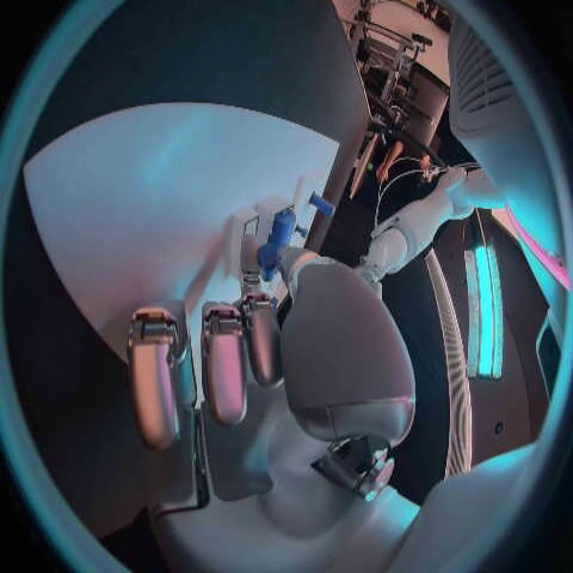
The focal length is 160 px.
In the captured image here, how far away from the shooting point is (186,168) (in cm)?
6.6

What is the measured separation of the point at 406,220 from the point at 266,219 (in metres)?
0.408

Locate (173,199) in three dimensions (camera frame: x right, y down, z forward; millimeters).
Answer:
(-57, -36, 69)

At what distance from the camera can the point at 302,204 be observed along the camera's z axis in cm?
23.4

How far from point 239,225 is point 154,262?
0.068 metres

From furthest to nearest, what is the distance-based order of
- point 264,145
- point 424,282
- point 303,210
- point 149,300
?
1. point 424,282
2. point 303,210
3. point 264,145
4. point 149,300

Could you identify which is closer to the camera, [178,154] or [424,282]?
[178,154]

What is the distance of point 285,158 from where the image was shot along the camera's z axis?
141mm

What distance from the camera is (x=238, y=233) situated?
0.418ft

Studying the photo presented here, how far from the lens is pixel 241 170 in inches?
4.00

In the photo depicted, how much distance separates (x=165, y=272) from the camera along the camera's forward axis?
0.084 metres

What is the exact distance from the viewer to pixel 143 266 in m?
0.068

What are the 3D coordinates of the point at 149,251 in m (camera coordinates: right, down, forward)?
(-0.071, -0.014, 0.068)

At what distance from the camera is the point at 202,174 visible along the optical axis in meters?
0.077

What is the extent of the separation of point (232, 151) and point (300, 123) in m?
0.090

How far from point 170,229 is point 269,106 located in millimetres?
96

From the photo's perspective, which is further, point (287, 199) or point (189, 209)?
point (287, 199)

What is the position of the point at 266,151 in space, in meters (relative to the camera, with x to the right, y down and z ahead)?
(-0.013, -0.086, 0.113)

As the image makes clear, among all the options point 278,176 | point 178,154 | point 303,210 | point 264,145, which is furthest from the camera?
point 303,210

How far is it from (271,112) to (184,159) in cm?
7.4

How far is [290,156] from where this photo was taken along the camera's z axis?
147mm

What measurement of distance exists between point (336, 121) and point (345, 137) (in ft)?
0.369

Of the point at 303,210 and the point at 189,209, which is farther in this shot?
the point at 303,210
